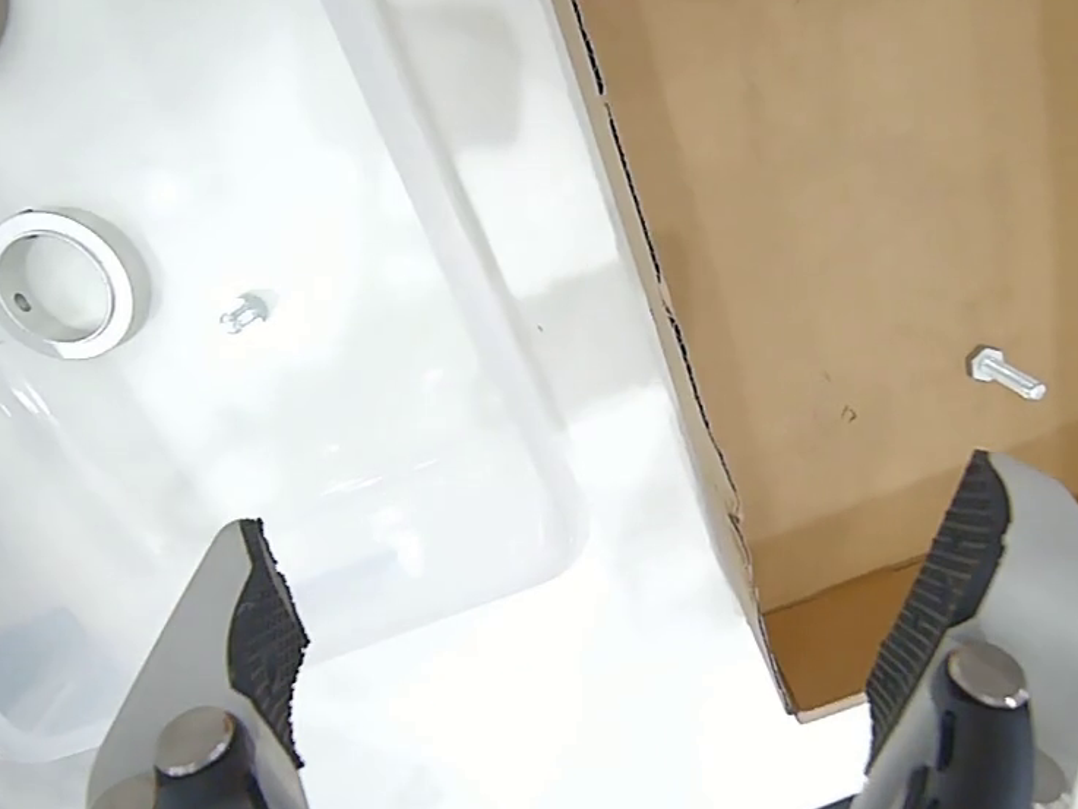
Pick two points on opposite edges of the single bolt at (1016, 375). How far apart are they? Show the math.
True size ≈ 3.7 cm
Opposite edges: (966, 357), (1046, 387)
Size in pixels = √((1046 − 966)² + (387 − 357)²) = 85 px
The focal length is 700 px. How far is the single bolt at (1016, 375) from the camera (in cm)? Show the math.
Depth = focal length × true size ÷ size in pixels = 700 × 3.7 ÷ 85 = 30.5 cm
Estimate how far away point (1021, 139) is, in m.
0.262
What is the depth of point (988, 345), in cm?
29.8
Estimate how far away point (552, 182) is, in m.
0.248
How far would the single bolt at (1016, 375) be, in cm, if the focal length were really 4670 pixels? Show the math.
Depth = focal length × true size ÷ size in pixels = 4670 × 3.7 ÷ 85 = 203.3 cm
